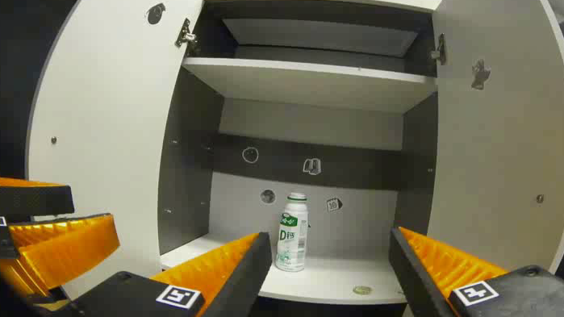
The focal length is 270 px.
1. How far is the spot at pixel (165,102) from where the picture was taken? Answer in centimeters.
The spot at pixel (165,102) appears at a camera distance of 41.1 cm.
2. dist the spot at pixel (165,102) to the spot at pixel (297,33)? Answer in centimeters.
Straight-line distance, the spot at pixel (165,102) to the spot at pixel (297,33): 37.7 cm.
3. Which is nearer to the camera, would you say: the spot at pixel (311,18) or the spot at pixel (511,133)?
The nearer to the camera, of the spot at pixel (311,18) and the spot at pixel (511,133), is the spot at pixel (511,133).
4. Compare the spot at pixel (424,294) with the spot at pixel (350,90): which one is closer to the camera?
Weighing the spot at pixel (424,294) against the spot at pixel (350,90) for camera distance, the nearer is the spot at pixel (424,294).
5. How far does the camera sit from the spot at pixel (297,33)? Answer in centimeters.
The spot at pixel (297,33) is at a depth of 56.9 cm.
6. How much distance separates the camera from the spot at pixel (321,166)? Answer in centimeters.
Along the camera's viewing axis, the spot at pixel (321,166) is 63.4 cm out.
